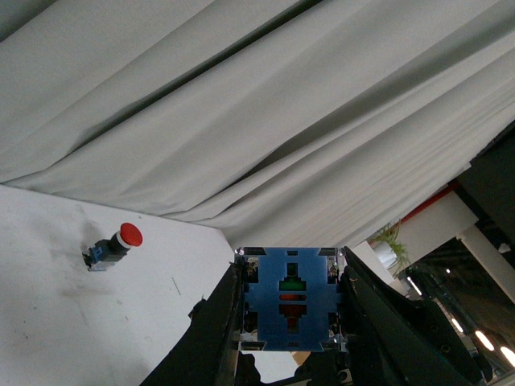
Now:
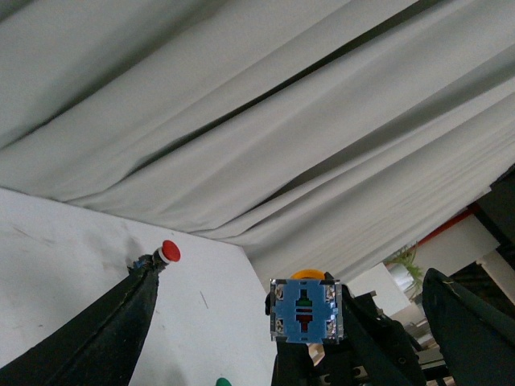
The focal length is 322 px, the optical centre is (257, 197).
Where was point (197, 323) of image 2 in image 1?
[168, 312]
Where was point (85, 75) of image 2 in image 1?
out of view
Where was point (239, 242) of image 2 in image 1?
[216, 224]
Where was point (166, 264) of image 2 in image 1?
[126, 249]
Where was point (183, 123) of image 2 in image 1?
[131, 84]
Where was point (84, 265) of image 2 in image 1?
[25, 254]
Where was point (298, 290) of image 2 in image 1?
moved
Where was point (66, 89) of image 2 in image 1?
out of view
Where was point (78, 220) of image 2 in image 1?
[19, 203]
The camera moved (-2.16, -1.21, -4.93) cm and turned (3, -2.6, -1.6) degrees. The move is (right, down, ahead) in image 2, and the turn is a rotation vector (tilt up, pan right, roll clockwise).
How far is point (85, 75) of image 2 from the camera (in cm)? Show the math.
Same point in image 1: out of view, so can't triangulate
Depth by eye ≈ 29.6 cm
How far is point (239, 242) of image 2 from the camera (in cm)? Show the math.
Same point in image 1: (216, 224)
Lens distortion: small
Without the rotation = (216, 224) rotated by (-3, 2.6, 1.6) degrees = (230, 240)
Shift in x = 230 − 239 = -9 px, too small to triangulate
Depth by eye ≈ 93.5 cm
